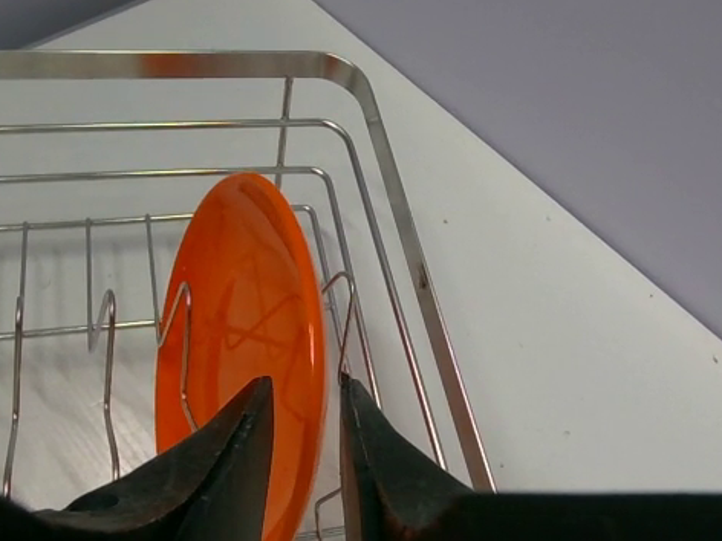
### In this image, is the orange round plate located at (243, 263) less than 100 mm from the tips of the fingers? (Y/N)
Y.

